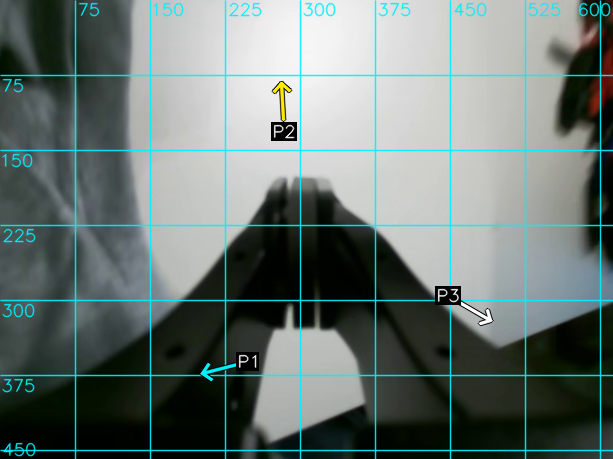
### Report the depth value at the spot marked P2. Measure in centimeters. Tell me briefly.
Maybe 19.8 centimetres.

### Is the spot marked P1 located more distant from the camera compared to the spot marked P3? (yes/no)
No.

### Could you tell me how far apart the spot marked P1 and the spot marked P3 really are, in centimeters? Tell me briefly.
35.3 centimetres or so.

